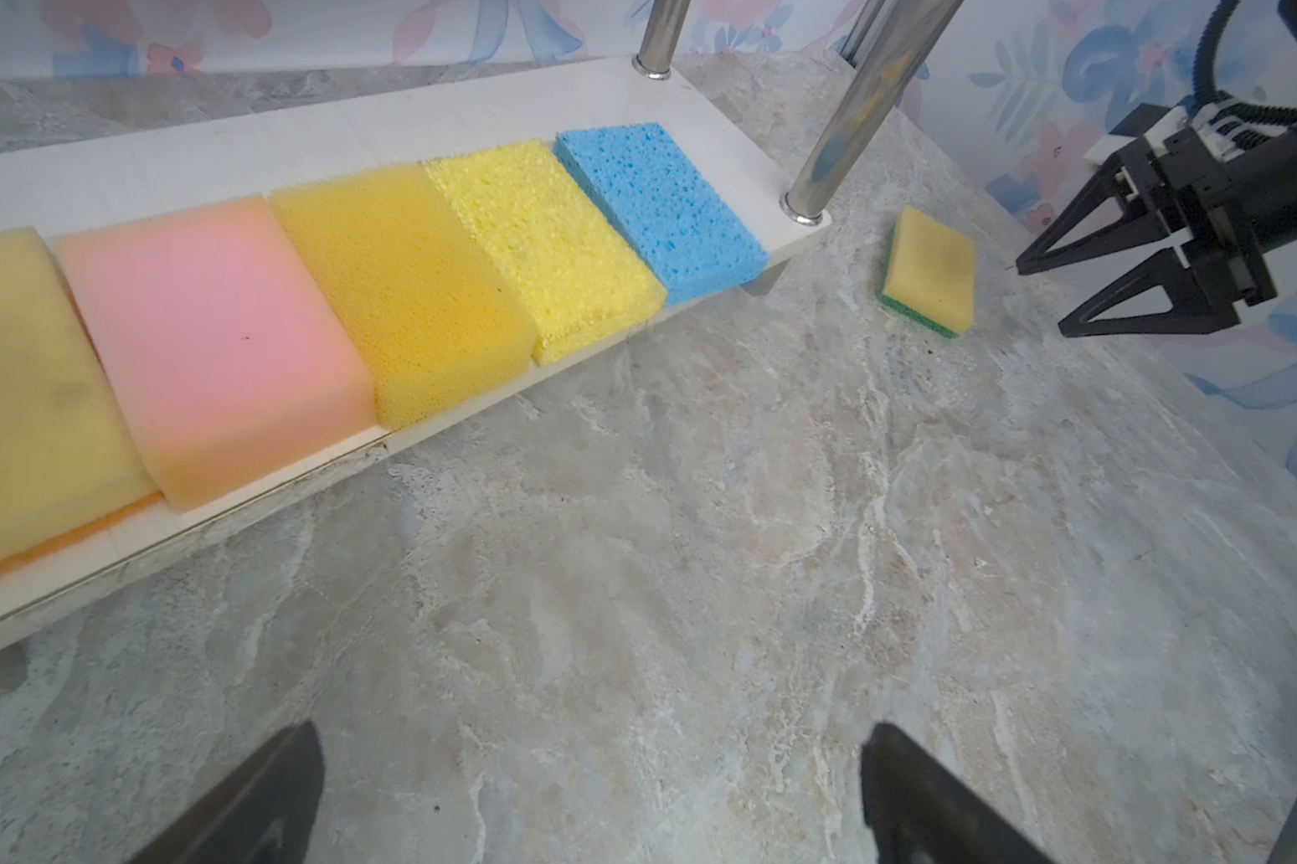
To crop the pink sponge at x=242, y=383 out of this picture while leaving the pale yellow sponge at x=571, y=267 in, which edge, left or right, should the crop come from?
left
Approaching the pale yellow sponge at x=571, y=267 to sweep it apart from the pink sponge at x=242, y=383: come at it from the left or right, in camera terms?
left
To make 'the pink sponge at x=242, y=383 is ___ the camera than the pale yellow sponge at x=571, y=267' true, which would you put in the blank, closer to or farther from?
closer to
